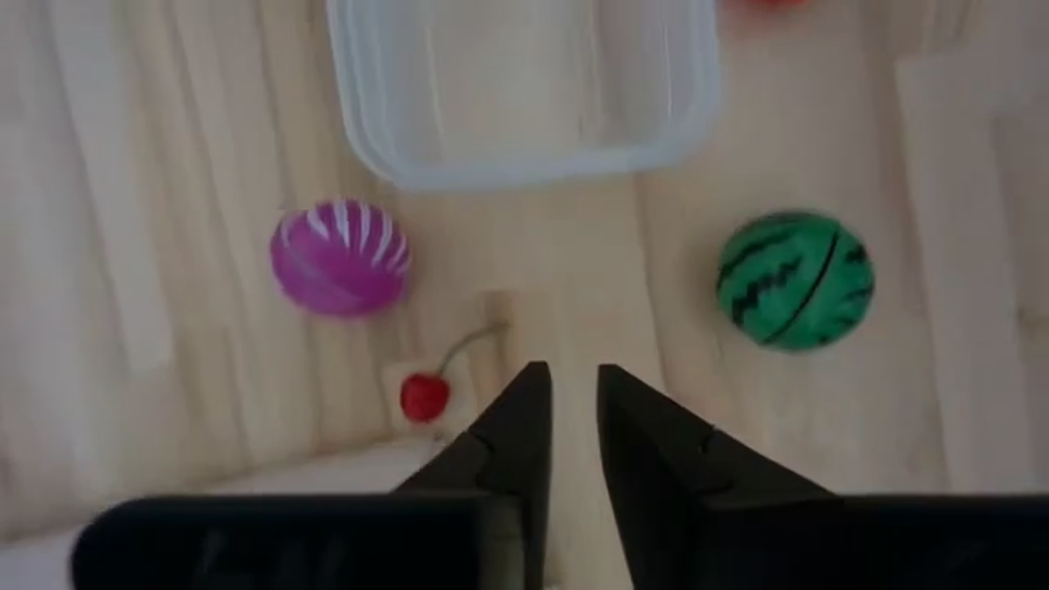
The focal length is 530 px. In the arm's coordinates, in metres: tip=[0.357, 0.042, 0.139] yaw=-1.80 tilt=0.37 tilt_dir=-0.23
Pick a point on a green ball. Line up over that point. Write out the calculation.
Green ball: pixel (795, 277)
Where the gripper would land: (550, 346)
Error right in the image ~ 0.096 m
Error up in the image ~ 0.031 m
Image right, in the arm's axes = (cos(yaw), sin(yaw)) = (cos(-1.80), sin(-1.80)) = (-0.227, -0.974)
Image up, in the arm's axes = (-sin(yaw), cos(yaw)) = (0.974, -0.227)
Move = error right * image right + error up * image up = 0.096 * (-0.227, -0.974) + 0.031 * (0.974, -0.227) = (0.008, -0.101) m
Goal = tip + move = (0.357, 0.042) + (0.008, -0.101) = (0.365, -0.059) m
Length of the move = sqrt(0.008**2 + (-0.101)**2) = 0.101 m
Lined up before moving (within 0.02 m)? 0.101 >= 0.02, so no
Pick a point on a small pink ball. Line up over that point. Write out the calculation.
Small pink ball: pixel (340, 253)
Where the gripper would land: (550, 346)
Error right in the image ~ -0.088 m
Error up in the image ~ 0.041 m
Image right, in the arm's axes = (cos(yaw), sin(yaw)) = (cos(-1.80), sin(-1.80)) = (-0.227, -0.974)
Image up, in the arm's axes = (-sin(yaw), cos(yaw)) = (0.974, -0.227)
Move = error right * image right + error up * image up = -0.088 * (-0.227, -0.974) + 0.041 * (0.974, -0.227) = (0.060, 0.076) m
Goal = tip + move = (0.357, 0.042) + (0.060, 0.076) = (0.417, 0.118) m
Length of the move = sqrt(0.060**2 + 0.076**2) = 0.097 m
Lined up before moving (within 0.02 m)? 0.097 >= 0.02, so no
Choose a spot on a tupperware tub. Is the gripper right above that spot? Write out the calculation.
Tupperware tub: pixel (508, 92)
Where the gripper would land: (550, 346)
Error right in the image ~ -0.020 m
Error up in the image ~ 0.125 m
Image right, in the arm's axes = (cos(yaw), sin(yaw)) = (cos(-1.80), sin(-1.80)) = (-0.227, -0.974)
Image up, in the arm's axes = (-sin(yaw), cos(yaw)) = (0.974, -0.227)
Move = error right * image right + error up * image up = -0.020 * (-0.227, -0.974) + 0.125 * (0.974, -0.227) = (0.126, -0.009) m
Goal = tip + move = (0.357, 0.042) + (0.126, -0.009) = (0.483, 0.033) m
Length of the move = sqrt(0.126**2 + (-0.009)**2) = 0.126 m
Lined up (within 0.02 m)? 0.126 >= 0.02, so no
